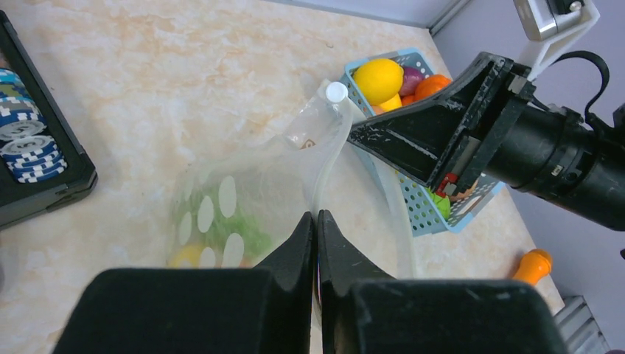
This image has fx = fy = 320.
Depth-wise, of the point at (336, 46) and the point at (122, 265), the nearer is the point at (122, 265).
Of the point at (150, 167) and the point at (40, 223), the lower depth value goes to the point at (40, 223).
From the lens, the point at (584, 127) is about 21 cm away.
